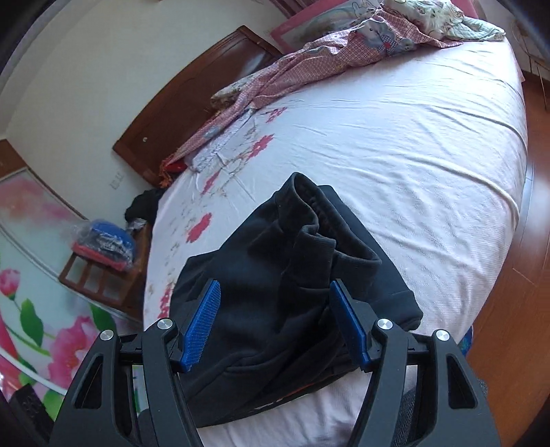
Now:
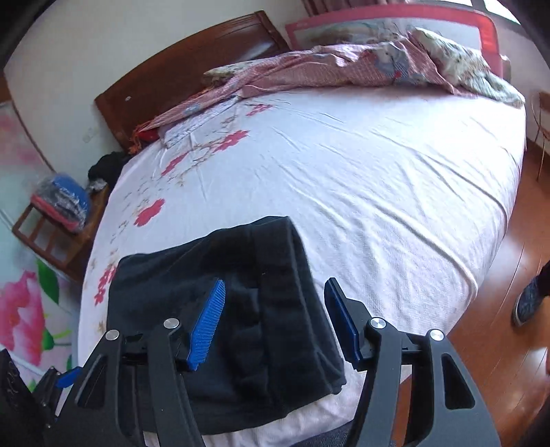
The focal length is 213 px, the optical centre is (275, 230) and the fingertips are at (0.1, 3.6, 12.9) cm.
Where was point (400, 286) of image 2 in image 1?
[449, 215]
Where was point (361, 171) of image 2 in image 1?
[384, 135]
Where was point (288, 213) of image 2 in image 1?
[330, 184]
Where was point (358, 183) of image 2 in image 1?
[386, 145]
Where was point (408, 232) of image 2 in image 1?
[440, 170]
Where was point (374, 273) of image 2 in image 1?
[422, 211]
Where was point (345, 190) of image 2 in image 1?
[376, 153]
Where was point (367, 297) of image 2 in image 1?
[423, 232]
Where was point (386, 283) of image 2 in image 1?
[435, 216]
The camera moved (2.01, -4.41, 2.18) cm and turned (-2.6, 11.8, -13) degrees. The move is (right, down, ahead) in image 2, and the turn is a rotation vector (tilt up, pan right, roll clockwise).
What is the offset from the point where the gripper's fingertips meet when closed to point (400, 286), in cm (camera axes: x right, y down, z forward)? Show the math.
Match in image 1: (449, 215)
Lens distortion: noticeable, but triangulation still works here
Corrected for the turn = (449, 215) rotated by (2.6, -11.8, 13) degrees = (386, 238)
Shift in y = 238 - 286 = -48 px
Pixels from centre = 238 - 230 = 8 px
Depth = (focal length * move down - pixels from centre * move ahead) / shift = (213 * (-4.41) - 8 * 2.18) / (-48) = (-939.33 - 17.44) / (-48) = -956.77 / (-48) = 19.9 cm
Right of the camera ≈ 13.7 cm
Down from the camera ≈ 6.1 cm
Offset = (right, down, depth) - fingertips = (13.7, 6.1, 19.9) - (0.1, 3.6, 12.9) = (13.6, 2.5, 7.0) cm
Between the fingers? no
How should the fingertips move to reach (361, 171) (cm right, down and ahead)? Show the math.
Match in image 1: (384, 135)
Lens distortion: too large to triangulate
Estimated depth ≈ 30.7 cm
Right of the camera ≈ 13.5 cm
Down from the camera ≈ -9.4 cm
Offset = (right, down, depth) - fingertips = (13.5, -9.4, 30.7) - (0.1, 3.6, 12.9) = (13.4, -13.0, 17.8) cm
Between the fingers? no
